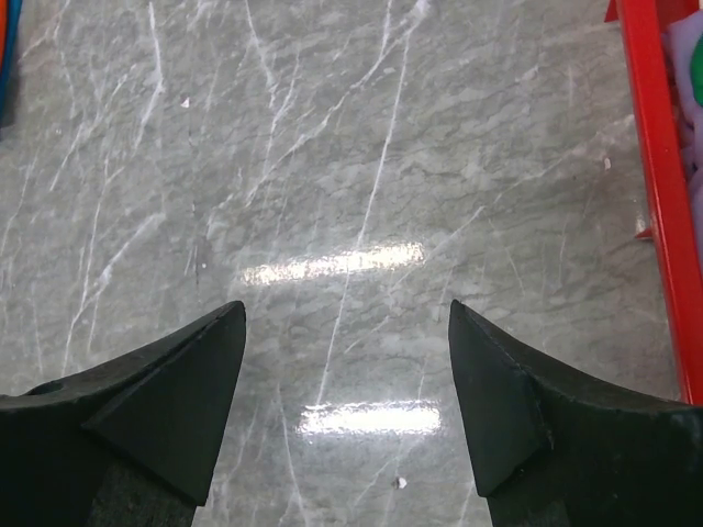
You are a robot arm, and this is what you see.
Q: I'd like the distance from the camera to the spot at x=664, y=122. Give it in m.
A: That's 0.205 meters.
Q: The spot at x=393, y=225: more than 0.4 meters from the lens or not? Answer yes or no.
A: No
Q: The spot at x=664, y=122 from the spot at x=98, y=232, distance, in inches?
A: Best guess: 18.8 inches.
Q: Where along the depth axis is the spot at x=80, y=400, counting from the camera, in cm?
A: 6.8 centimeters, roughly.
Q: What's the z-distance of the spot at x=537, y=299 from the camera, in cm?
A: 29.1 centimeters, roughly.
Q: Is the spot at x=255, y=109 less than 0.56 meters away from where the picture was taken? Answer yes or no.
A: Yes
